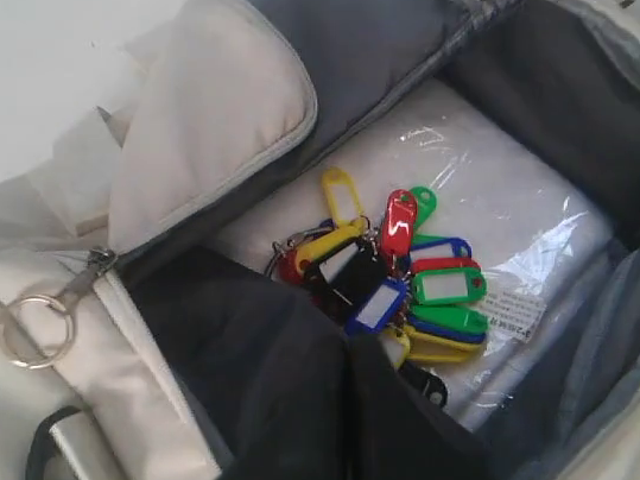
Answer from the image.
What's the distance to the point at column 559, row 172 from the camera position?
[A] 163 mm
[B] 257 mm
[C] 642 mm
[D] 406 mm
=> [D]
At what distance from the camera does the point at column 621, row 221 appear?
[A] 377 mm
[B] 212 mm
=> [A]
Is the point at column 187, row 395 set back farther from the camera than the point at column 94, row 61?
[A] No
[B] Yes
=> [A]
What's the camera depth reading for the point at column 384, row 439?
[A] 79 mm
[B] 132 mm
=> [A]
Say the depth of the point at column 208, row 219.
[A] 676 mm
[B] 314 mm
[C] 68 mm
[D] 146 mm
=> [B]
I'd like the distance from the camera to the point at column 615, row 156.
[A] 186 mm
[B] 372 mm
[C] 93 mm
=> [B]
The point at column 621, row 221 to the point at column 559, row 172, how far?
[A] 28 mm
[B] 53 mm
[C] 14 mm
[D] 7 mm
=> [B]
